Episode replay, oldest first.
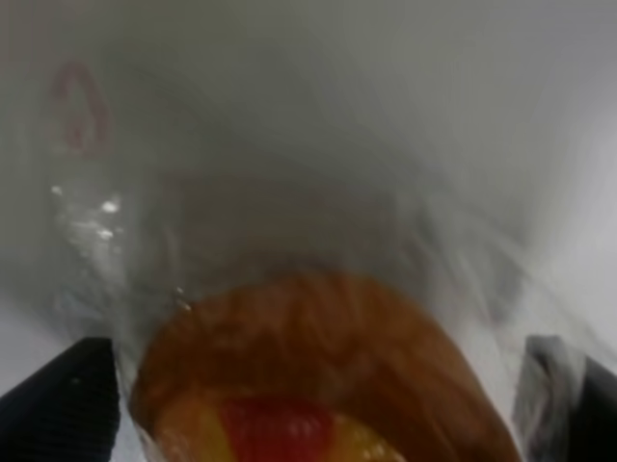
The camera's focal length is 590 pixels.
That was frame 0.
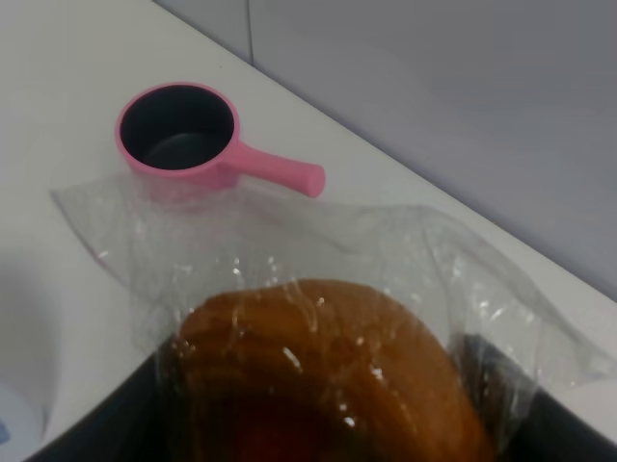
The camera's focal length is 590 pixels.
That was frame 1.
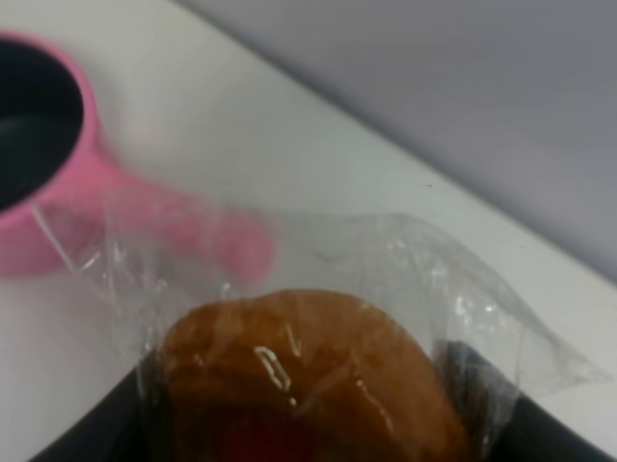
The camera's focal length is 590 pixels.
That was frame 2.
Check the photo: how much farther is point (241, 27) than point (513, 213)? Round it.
4 cm
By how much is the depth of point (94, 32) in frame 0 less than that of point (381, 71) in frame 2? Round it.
17 cm
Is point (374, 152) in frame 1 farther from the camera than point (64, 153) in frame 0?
yes
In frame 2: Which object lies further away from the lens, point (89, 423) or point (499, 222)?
point (499, 222)
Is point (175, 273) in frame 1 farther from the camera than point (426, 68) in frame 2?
yes
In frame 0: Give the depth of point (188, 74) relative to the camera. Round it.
9 cm
